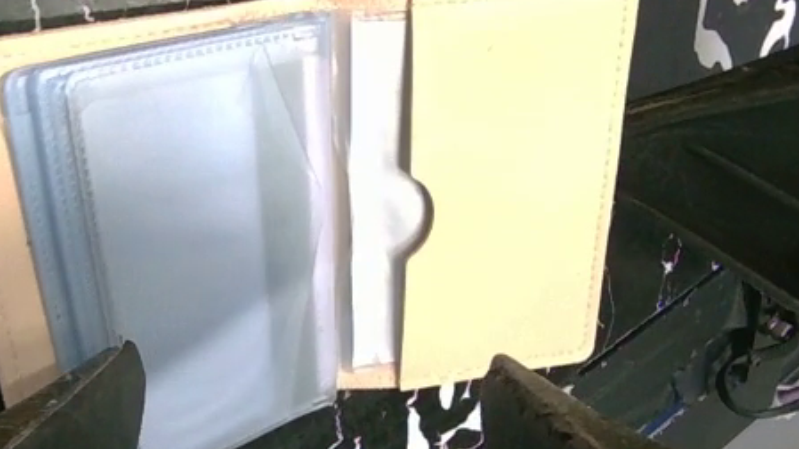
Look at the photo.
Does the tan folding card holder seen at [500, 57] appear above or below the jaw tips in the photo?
Above
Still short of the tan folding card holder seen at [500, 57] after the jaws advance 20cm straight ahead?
No
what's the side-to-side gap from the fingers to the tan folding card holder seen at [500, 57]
Right: 4.3cm
